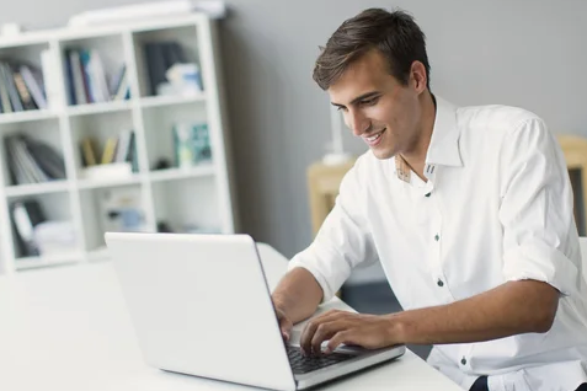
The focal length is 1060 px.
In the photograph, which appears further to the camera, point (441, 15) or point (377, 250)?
point (441, 15)

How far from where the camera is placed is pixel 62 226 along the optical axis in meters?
5.14

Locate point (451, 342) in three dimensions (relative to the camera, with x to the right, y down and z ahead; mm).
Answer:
(245, 229, 1642)

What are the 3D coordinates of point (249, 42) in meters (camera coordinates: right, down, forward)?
(-0.22, -0.76, 5.24)

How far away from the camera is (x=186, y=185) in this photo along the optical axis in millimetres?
5297

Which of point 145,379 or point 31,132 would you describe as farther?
point 31,132

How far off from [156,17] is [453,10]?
145 centimetres

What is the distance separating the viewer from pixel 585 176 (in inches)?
193

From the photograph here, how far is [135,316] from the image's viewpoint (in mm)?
1710

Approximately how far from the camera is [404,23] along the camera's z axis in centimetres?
199

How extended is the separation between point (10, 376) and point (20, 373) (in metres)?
0.02

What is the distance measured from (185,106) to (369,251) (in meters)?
3.14

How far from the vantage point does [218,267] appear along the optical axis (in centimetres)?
148

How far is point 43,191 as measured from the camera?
198 inches

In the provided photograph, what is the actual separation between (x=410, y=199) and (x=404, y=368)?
1.81ft

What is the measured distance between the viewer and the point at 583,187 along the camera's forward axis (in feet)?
16.2

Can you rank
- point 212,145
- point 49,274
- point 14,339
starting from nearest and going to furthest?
point 14,339, point 49,274, point 212,145

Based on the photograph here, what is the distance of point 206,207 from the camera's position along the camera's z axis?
5.29 m

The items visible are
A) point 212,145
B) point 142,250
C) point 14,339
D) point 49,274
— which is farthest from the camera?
point 212,145

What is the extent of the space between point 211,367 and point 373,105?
0.62m

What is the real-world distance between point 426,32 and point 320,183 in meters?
0.99

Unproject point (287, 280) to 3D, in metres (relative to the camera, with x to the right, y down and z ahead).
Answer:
(-0.01, 0.16, 2.00)

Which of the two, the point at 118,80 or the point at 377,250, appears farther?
the point at 118,80
